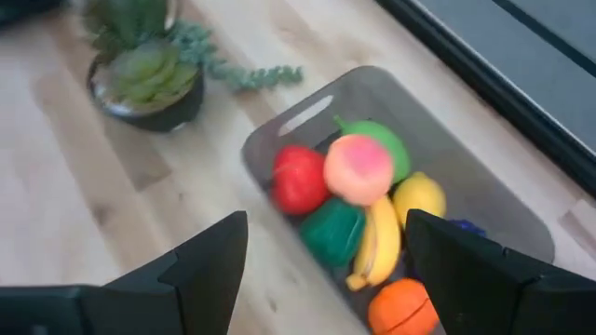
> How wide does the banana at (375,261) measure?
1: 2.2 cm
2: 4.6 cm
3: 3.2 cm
3
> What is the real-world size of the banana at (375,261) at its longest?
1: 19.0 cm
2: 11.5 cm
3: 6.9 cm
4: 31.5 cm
3
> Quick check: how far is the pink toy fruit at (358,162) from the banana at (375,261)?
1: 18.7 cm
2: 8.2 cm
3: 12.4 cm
2
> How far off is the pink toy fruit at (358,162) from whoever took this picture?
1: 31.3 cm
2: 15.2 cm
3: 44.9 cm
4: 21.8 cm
4
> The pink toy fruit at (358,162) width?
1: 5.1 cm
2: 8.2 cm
1
